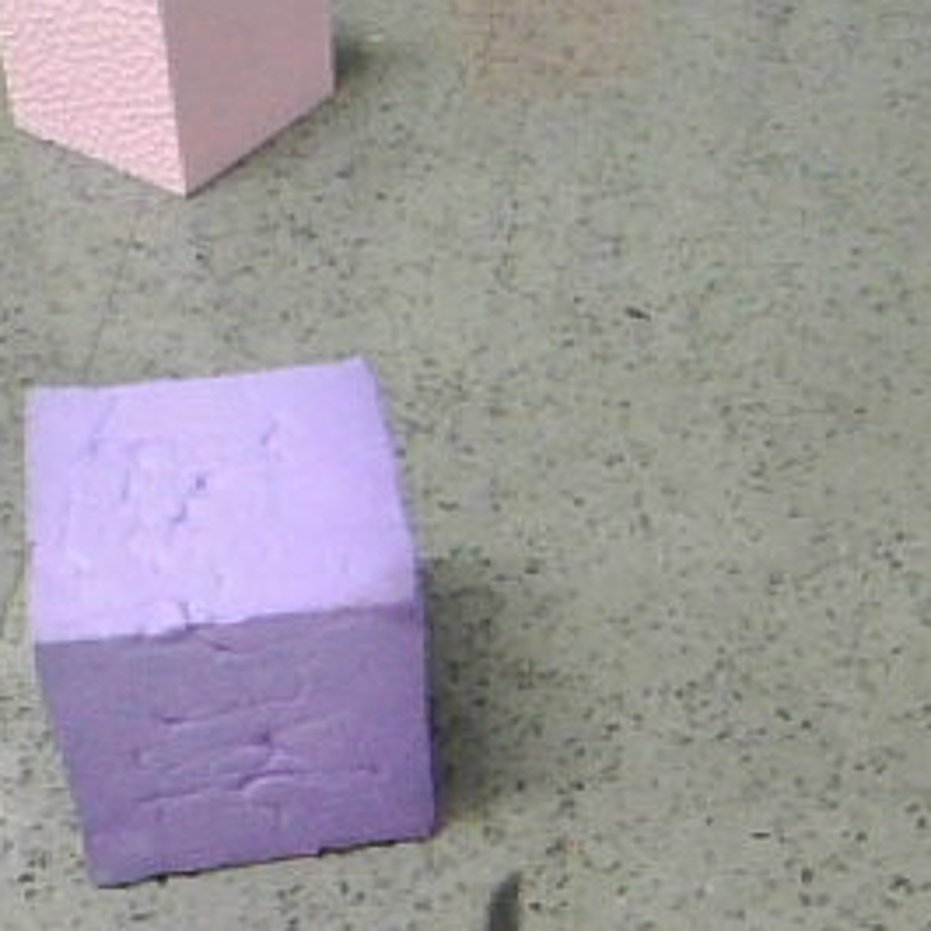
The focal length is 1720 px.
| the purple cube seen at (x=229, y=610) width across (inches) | 2.2 |
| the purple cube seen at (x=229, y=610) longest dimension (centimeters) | 8.0 |
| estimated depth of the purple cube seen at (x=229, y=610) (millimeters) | 254 |
